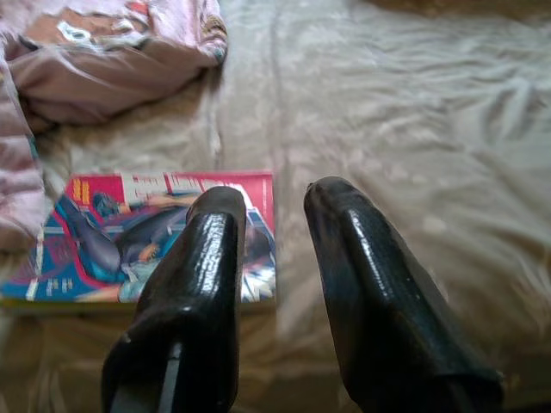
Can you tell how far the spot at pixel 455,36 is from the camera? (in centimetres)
54.5 cm
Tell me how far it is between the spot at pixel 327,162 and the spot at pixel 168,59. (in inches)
9.1 in
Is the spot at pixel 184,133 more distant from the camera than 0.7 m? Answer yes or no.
no
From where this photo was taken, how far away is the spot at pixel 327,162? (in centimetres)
35.1 cm
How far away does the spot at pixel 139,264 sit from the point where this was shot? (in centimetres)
25.6 cm
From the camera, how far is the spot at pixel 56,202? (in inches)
11.8 in
